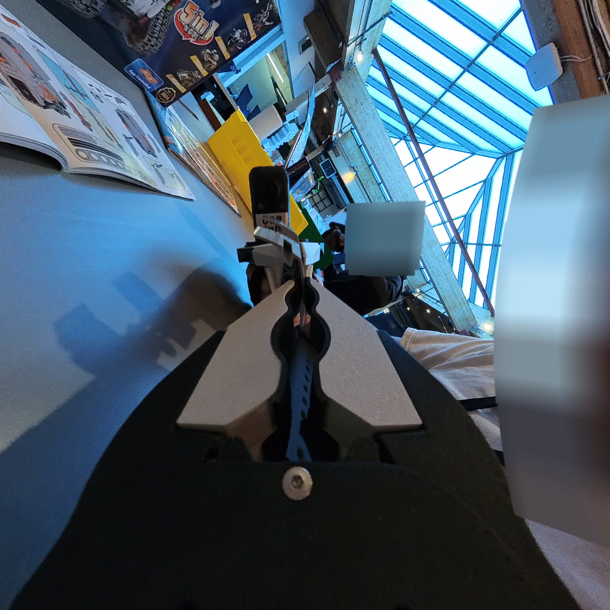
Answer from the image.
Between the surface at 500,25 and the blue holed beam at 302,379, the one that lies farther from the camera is the surface at 500,25.
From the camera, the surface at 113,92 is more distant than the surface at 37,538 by 20 centimeters.
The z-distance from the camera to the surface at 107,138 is 21 centimeters.
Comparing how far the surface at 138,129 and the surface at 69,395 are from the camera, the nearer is the surface at 69,395.
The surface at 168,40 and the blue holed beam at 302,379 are 45 centimeters apart.
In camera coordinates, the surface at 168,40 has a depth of 32 centimeters.
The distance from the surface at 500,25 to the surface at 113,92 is 684 centimeters.
